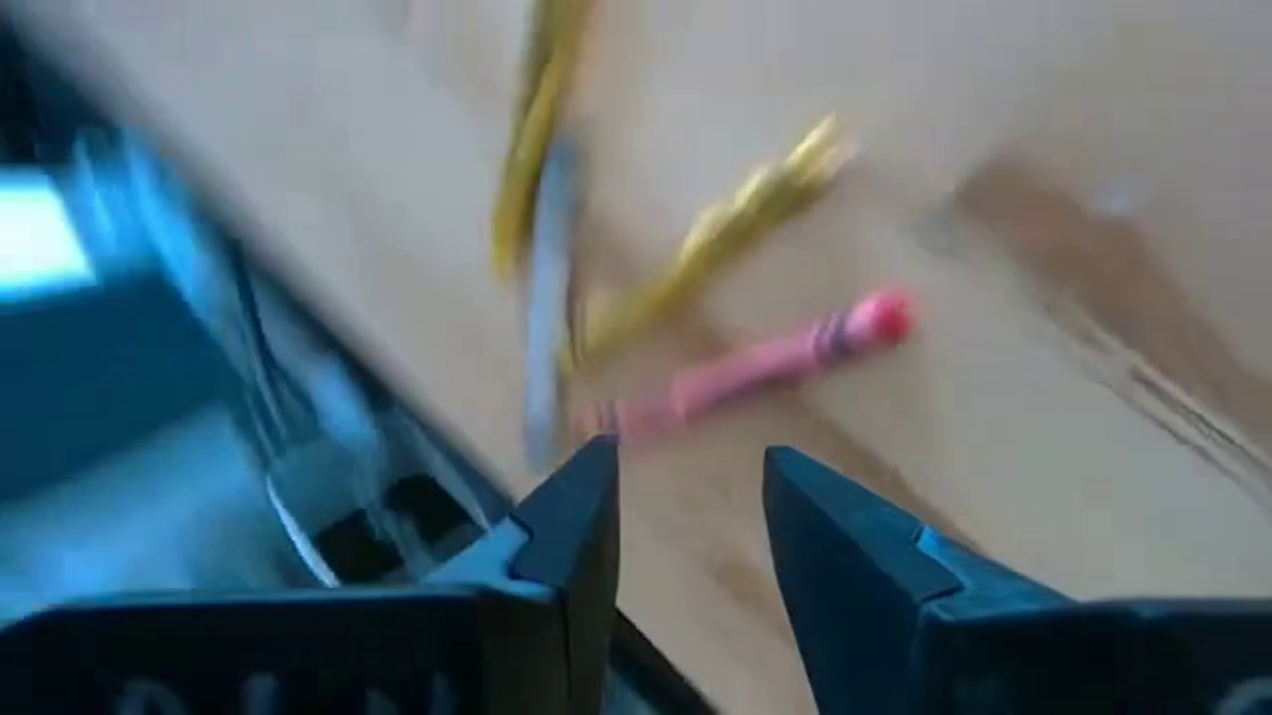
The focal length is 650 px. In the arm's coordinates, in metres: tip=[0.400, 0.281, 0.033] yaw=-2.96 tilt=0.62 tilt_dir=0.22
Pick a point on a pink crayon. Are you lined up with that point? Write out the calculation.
Pink crayon: pixel (766, 358)
Spot straight below the gripper: (792, 399)
Error right in the picture ≈ -0.007 m
Error up in the picture ≈ 0.007 m
Picture right, in the arm's axes = (cos(yaw), sin(yaw)) = (cos(-2.96), sin(-2.96)) = (-0.984, -0.181)
Picture up, in the arm's axes = (-sin(yaw), cos(yaw)) = (0.181, -0.984)
Move = error right × picture right + error up × picture up = -0.007 × (-0.984, -0.181) + 0.007 × (0.181, -0.984) = (0.008, -0.006) m
New position = tip + move = (0.400, 0.281) + (0.008, -0.006) = (0.408, 0.275) m
Length of the move = √(0.008² + (-0.006)²) = 0.010 m
Lined up (within 0.02 m)? 0.010 < 0.02, so yes
